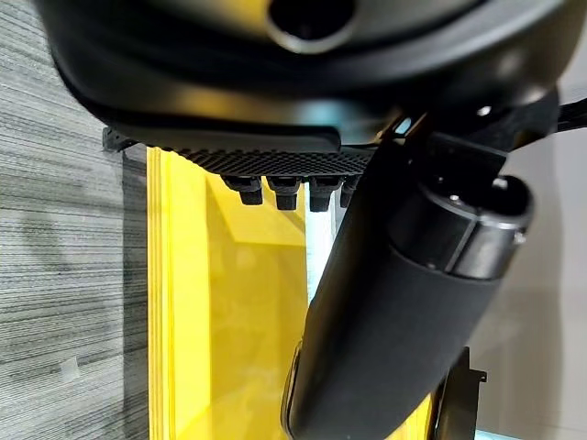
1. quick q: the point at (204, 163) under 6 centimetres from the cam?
No.
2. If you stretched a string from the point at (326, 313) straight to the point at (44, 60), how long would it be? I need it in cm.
73.4 centimetres.
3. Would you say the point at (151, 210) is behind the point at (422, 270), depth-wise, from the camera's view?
Yes.
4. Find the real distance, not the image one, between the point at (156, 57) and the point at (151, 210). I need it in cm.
52.2 centimetres.
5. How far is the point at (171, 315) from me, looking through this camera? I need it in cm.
47.8 centimetres.
